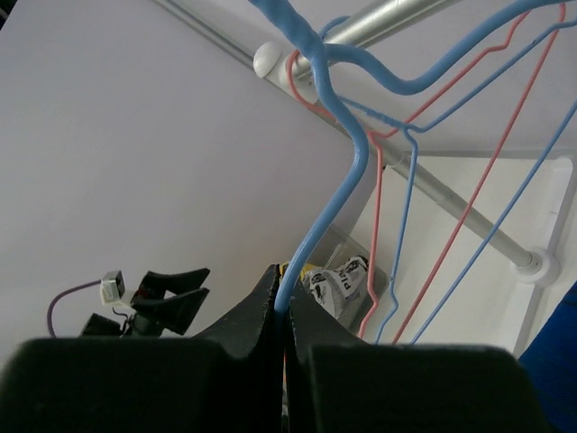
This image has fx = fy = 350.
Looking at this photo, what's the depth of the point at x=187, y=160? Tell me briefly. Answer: 88.6cm.
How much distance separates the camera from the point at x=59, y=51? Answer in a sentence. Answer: It's about 75.6cm away.
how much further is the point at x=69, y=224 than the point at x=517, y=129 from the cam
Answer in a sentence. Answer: The gap is 21.9cm.
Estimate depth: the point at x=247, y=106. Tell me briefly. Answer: Somewhere near 91.1cm.
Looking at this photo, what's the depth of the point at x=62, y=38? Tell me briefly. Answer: Close to 75.2cm.
